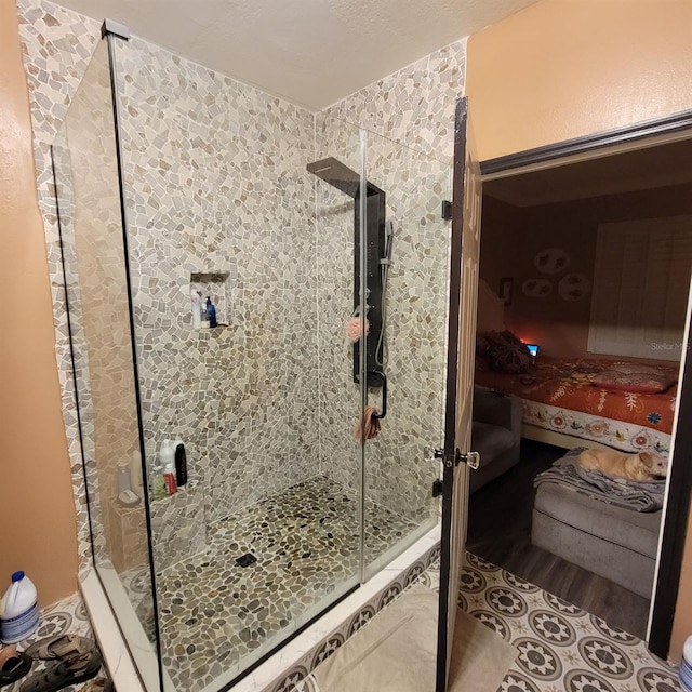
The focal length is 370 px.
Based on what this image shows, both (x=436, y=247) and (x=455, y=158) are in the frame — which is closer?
(x=455, y=158)

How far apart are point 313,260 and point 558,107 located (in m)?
1.56

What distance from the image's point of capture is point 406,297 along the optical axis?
7.13 ft

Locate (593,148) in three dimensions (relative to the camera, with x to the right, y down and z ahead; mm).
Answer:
(931, -744, 1390)

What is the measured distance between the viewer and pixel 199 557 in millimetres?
1986

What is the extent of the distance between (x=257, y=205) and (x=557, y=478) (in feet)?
7.84

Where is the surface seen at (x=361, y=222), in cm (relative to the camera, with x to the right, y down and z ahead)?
(9, -69, 206)

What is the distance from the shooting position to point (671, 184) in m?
3.89

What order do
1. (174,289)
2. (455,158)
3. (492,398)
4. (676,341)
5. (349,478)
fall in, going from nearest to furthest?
(455,158)
(174,289)
(349,478)
(492,398)
(676,341)

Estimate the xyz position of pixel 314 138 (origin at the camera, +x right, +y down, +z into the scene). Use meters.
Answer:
(-0.21, -1.37, 2.43)

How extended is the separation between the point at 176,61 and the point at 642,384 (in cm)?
396

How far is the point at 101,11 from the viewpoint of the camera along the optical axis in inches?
61.1

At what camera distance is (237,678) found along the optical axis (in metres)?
1.30

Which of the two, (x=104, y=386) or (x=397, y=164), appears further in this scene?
(x=397, y=164)

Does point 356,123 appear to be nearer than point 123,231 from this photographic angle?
No

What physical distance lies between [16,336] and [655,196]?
559 centimetres

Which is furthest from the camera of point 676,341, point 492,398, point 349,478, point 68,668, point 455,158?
point 676,341

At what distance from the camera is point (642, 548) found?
182 cm

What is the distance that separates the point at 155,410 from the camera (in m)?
1.92

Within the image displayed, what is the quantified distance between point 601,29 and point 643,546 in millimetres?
2252

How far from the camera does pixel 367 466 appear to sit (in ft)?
7.75

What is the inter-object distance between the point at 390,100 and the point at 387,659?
2695 mm

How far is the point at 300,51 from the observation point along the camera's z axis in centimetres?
182
